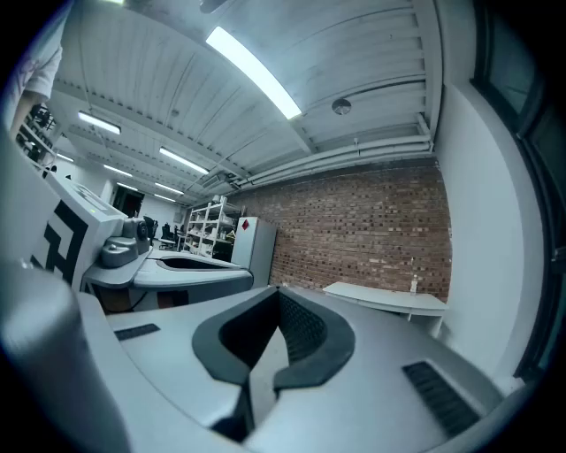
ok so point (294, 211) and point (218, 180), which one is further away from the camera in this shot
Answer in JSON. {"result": "point (218, 180)"}
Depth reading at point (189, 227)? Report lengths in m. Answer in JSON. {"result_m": 4.6}
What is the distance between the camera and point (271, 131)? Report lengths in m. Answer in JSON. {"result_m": 2.0}
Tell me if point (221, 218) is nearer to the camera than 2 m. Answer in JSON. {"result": false}
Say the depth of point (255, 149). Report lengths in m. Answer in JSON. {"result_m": 2.5}
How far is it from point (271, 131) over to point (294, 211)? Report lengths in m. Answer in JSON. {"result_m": 1.4}
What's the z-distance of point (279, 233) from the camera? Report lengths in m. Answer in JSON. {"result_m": 2.5}
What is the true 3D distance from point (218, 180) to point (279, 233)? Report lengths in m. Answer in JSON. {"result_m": 2.3}
